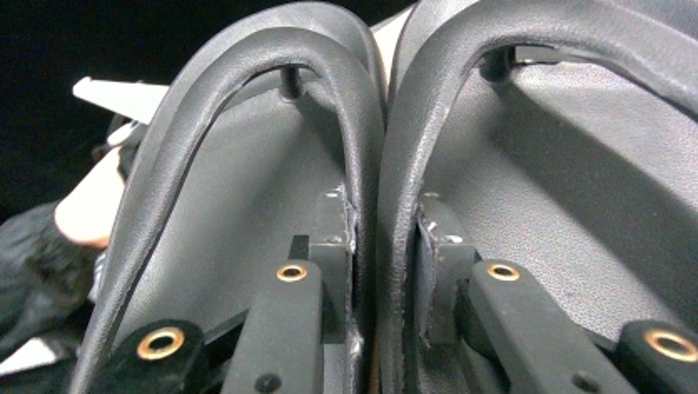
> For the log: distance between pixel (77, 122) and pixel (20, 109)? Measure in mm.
About 130 mm.
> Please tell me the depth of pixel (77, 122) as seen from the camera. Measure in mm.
Roughly 1089 mm.
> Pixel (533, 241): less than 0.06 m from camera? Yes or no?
no
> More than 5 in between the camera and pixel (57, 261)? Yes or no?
yes
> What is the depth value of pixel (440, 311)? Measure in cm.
The depth is 7.9 cm.
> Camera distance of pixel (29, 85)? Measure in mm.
About 967 mm from the camera.
